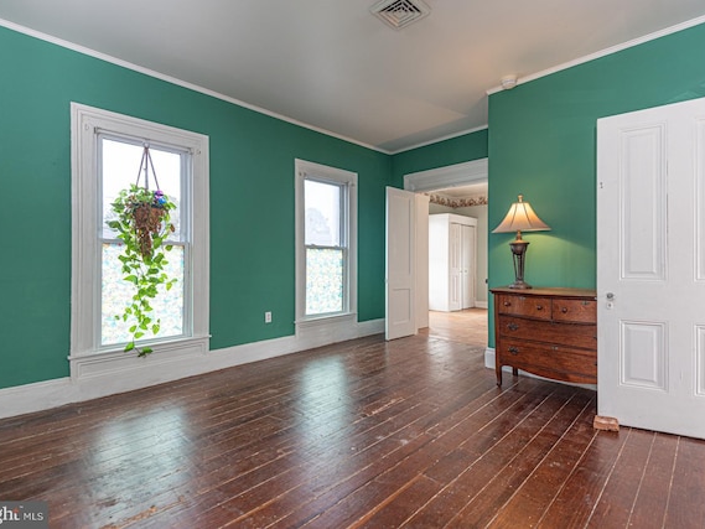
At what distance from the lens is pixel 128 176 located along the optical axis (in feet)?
10.8

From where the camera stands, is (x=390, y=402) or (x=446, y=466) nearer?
(x=446, y=466)

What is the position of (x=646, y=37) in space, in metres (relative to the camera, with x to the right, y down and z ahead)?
(2.23, -1.72, 2.79)

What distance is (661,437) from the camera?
224 cm

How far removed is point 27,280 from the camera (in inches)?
109

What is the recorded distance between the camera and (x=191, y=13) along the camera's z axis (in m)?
2.56

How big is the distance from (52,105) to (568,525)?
409 cm

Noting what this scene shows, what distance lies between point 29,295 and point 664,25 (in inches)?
197

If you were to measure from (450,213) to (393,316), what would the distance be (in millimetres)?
4446

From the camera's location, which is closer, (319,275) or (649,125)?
(649,125)

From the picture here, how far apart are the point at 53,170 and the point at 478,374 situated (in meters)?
3.91

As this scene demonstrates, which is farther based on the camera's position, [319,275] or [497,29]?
[319,275]

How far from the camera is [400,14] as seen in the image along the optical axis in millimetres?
2530

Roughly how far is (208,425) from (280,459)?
71 cm

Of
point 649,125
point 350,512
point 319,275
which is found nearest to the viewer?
point 350,512

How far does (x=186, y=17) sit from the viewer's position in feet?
8.60

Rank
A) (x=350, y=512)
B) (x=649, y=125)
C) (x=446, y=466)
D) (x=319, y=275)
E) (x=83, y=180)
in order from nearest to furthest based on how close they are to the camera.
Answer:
(x=350, y=512)
(x=446, y=466)
(x=649, y=125)
(x=83, y=180)
(x=319, y=275)

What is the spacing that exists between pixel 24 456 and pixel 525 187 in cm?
413

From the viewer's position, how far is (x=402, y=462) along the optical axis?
200 cm

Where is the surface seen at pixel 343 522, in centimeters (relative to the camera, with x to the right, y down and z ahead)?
(-3, 106, 154)

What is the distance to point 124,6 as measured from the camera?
2512 mm

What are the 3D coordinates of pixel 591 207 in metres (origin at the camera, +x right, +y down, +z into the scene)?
(2.00, -0.48, 3.10)

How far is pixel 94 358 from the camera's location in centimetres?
302
